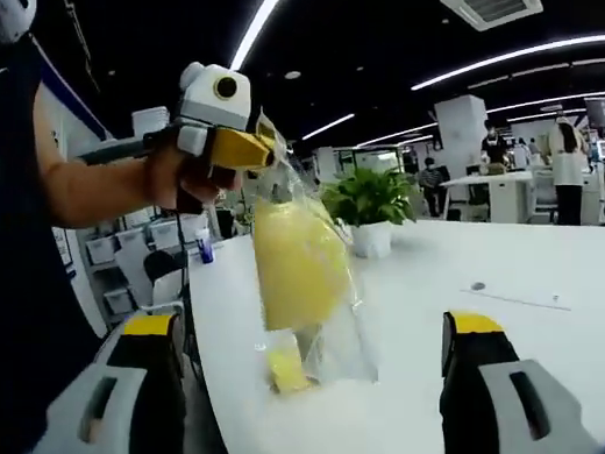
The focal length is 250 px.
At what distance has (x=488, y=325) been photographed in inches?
2.98

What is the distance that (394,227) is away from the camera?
4.236 ft

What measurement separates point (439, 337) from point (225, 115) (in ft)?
1.61

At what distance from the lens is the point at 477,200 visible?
11.004ft

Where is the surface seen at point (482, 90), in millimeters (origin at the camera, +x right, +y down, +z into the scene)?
(3820, -2838, 3550)

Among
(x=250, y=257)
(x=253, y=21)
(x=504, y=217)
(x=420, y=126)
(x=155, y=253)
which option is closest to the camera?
(x=250, y=257)

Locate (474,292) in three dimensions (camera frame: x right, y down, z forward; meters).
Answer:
(0.415, 0.170, 0.478)

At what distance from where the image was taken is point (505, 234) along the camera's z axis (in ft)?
2.51

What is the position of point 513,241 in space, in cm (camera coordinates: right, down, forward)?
(79.9, 7.4, 67.6)

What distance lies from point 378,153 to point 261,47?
3.64 metres

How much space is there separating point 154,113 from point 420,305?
2808 millimetres

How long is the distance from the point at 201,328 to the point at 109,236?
2.11m

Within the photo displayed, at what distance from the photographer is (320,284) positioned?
11.0 centimetres

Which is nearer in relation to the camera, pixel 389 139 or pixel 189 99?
pixel 189 99

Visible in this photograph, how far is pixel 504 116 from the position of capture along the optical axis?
13.182ft

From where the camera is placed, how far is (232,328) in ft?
1.81

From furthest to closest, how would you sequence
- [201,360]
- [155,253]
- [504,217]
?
[504,217] → [155,253] → [201,360]

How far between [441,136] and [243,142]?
18.854 feet

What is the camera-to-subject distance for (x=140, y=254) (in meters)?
1.41

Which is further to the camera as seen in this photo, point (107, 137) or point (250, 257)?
point (107, 137)

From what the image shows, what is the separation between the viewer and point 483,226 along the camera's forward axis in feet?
3.09

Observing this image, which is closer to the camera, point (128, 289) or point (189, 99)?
point (189, 99)

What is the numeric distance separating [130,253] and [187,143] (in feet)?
5.09
